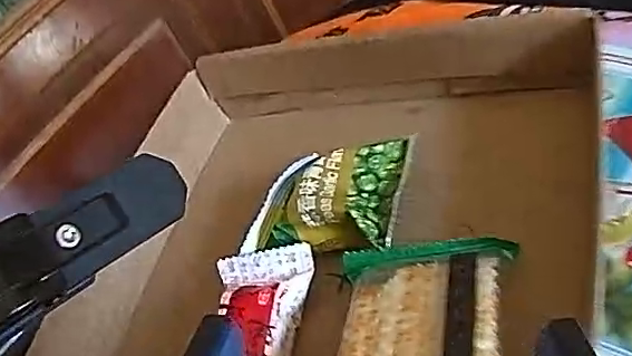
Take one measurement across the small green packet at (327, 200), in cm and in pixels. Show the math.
Actual span ≈ 3.9 cm
Opposite edges: (323, 152), (332, 251)
Span in pixels = sqrt((332 - 323)^2 + (251 - 152)^2) = 99 px
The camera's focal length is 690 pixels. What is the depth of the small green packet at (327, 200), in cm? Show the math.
Distance = focal length * actual span / span in pixels = 690 * 3.9 / 99 = 27.2 cm
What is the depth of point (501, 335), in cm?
21.8
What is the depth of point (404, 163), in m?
0.27
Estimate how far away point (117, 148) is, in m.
1.03
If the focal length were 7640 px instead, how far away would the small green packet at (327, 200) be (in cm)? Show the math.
Distance = focal length * actual span / span in pixels = 7640 * 3.9 / 99 = 301.0 cm
